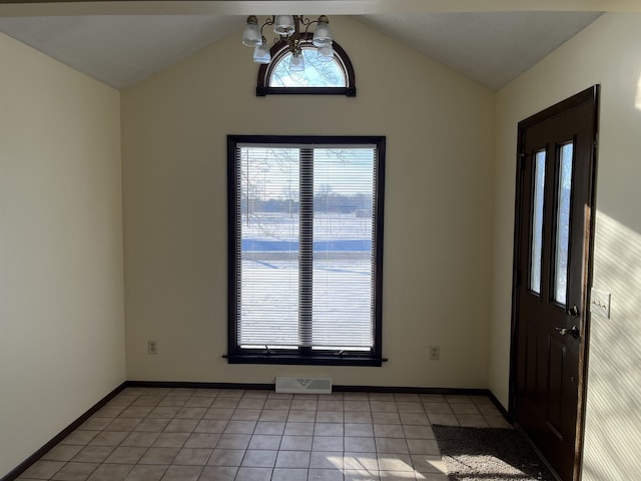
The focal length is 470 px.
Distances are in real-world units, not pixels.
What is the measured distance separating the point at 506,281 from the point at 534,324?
0.57 m

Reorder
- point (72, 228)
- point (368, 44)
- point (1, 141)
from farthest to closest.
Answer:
point (368, 44)
point (72, 228)
point (1, 141)

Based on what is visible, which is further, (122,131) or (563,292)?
(122,131)

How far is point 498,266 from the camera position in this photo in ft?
12.1

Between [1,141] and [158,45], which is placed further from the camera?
[158,45]

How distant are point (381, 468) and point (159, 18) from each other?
10.2 ft

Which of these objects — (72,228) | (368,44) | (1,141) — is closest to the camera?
(1,141)

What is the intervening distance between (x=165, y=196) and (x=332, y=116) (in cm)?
151

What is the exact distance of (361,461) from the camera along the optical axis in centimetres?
286

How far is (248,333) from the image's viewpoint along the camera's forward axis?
399cm

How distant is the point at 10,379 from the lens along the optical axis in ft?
8.52

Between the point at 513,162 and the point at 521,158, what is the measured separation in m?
0.16

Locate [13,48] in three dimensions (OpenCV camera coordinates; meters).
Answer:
(-1.70, -1.06, 2.61)

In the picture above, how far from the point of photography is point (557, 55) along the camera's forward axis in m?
2.66

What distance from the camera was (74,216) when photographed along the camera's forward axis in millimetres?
3207

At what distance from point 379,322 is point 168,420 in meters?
1.76

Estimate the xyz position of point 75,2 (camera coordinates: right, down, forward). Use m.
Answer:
(-0.87, -0.85, 1.68)

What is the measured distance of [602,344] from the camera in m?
2.15

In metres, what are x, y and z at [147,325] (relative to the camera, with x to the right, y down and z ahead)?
(-1.46, 0.72, 3.99)

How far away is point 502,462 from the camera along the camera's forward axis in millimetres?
2834

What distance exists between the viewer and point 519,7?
1.71m

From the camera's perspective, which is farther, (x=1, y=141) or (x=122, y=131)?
(x=122, y=131)

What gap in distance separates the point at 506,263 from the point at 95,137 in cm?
319
